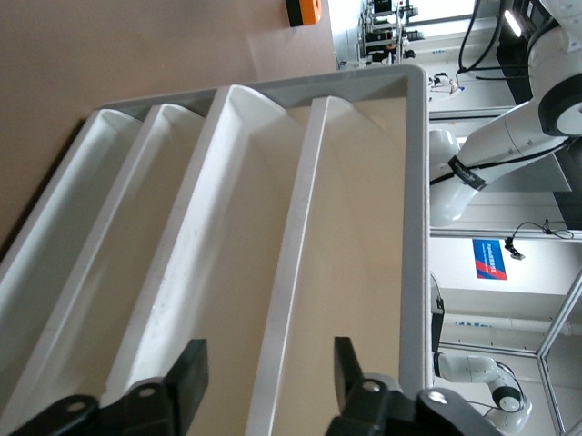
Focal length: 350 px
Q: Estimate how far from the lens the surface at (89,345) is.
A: 218 mm
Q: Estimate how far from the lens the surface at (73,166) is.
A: 280 mm
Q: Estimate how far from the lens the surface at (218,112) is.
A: 242 mm
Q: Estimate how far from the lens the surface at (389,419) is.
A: 102 mm
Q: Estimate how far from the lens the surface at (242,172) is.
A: 258 mm
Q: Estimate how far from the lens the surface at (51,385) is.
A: 199 mm
